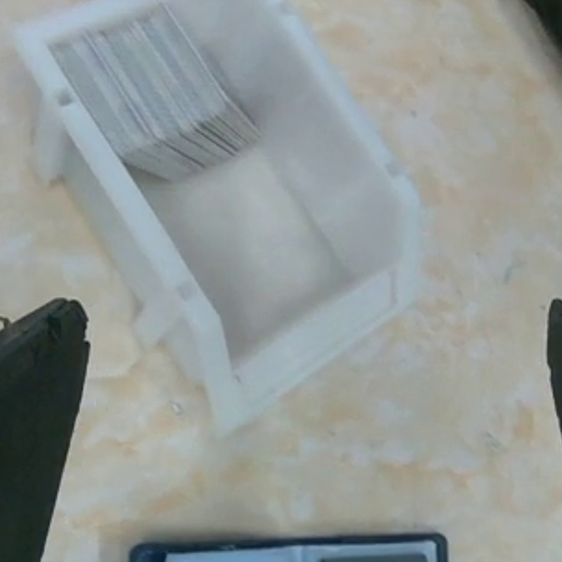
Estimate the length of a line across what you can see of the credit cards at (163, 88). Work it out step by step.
Physical size ≈ 5.6 cm
Opposite edges: (99, 128), (209, 60)
Apparent size = √((209 − 99)² + (128 − 60)²) = 129 px
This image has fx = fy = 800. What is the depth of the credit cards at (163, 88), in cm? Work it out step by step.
Depth = focal length × physical size / apparent size = 800 × 5.6 / 129 = 34.7 cm
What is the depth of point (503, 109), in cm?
50.3
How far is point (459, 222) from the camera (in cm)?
46.0
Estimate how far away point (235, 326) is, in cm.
38.5
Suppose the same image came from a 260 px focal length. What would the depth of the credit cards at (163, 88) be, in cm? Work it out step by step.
Depth = focal length × physical size / apparent size = 260 × 5.6 / 129 = 11.3 cm
